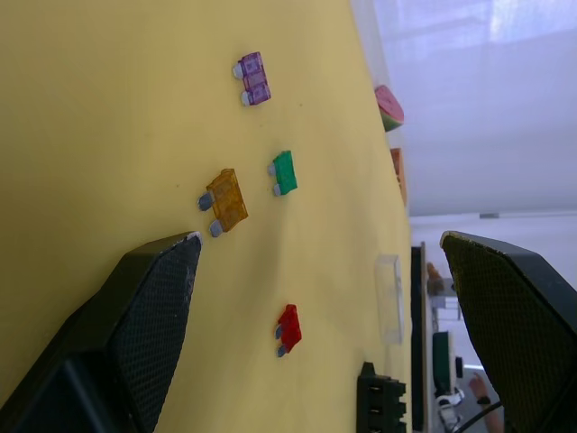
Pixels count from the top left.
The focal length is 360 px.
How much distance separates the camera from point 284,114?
6.9 inches

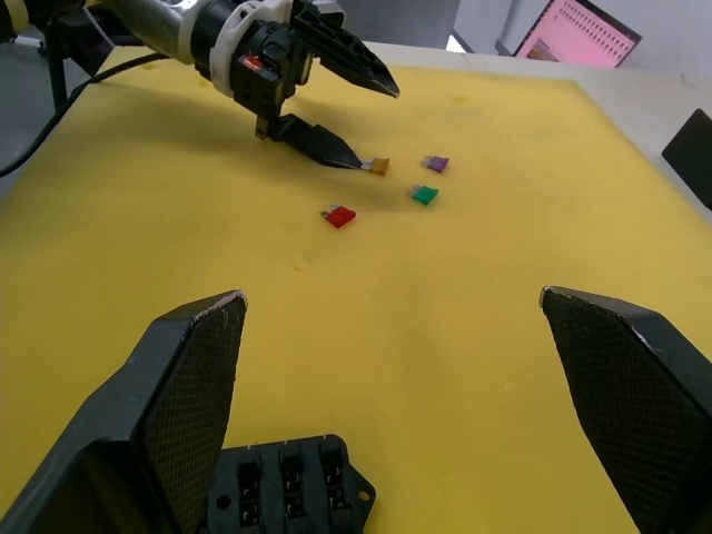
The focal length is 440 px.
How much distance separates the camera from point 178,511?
2.6 inches

